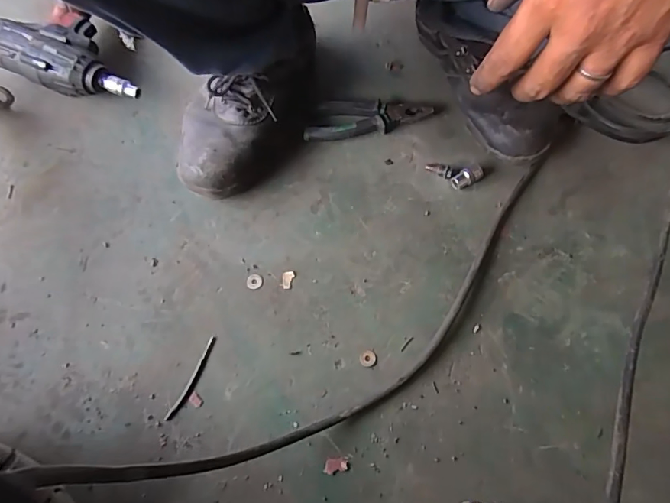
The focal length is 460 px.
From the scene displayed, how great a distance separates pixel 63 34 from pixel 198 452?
21.81 inches

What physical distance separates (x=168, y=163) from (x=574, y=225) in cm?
53.2

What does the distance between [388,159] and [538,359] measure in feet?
1.01

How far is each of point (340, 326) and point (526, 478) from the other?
0.25 m

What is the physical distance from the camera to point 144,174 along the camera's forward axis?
607mm

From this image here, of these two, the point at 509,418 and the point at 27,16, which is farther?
the point at 27,16

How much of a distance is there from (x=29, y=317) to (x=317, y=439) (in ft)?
1.15

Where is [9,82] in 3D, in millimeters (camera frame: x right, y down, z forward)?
(-432, -226, 638)

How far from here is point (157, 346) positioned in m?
0.53

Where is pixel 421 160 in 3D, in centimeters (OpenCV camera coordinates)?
(11.7, -12.2, 59.9)

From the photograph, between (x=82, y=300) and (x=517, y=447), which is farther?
(x=82, y=300)

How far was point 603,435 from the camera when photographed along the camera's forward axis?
478mm

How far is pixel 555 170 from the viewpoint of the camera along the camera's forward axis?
1.909 ft

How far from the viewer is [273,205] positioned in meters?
0.59

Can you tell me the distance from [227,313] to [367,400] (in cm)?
18.5

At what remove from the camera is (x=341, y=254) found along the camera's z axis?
56.1cm

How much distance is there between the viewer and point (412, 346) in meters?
0.52

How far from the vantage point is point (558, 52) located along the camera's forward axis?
0.23 metres

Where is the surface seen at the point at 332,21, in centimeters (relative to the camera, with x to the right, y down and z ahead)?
(-0.3, -35.4, 68.5)

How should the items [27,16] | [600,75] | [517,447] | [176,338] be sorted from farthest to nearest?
1. [27,16]
2. [176,338]
3. [517,447]
4. [600,75]

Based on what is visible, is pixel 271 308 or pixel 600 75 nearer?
pixel 600 75

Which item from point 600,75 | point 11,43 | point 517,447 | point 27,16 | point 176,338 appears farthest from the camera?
point 27,16

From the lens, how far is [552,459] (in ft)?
1.55
